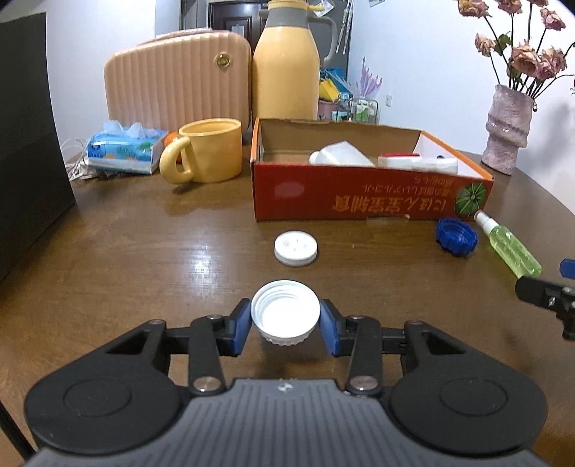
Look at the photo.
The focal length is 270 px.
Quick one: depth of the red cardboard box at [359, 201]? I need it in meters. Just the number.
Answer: 0.291
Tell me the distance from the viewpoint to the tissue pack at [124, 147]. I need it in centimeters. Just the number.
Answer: 36.6
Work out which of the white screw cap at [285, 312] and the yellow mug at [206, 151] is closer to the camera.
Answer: white screw cap
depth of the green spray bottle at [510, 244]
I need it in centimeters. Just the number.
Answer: 24.1
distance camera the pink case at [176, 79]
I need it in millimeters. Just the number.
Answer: 409
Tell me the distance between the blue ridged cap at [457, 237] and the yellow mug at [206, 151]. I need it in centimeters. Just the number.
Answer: 34.3
